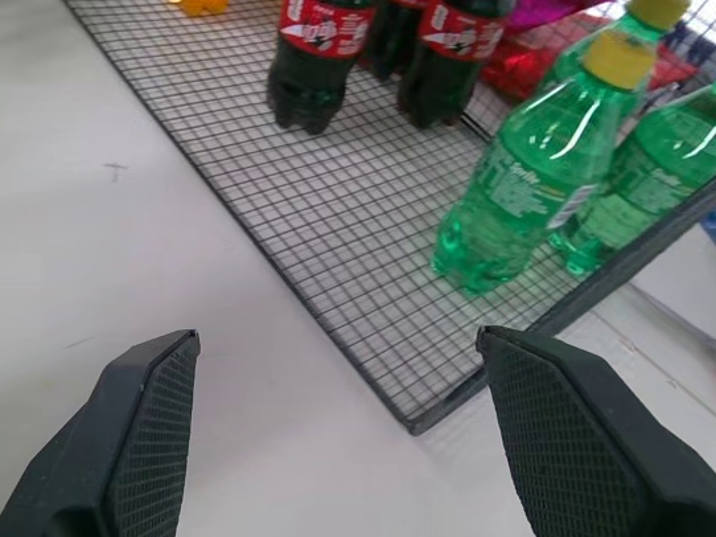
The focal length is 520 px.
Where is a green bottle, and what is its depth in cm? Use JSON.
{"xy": [543, 165], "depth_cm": 27.1}
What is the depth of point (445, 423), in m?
0.300
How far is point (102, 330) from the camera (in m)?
0.278
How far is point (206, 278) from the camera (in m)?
0.315
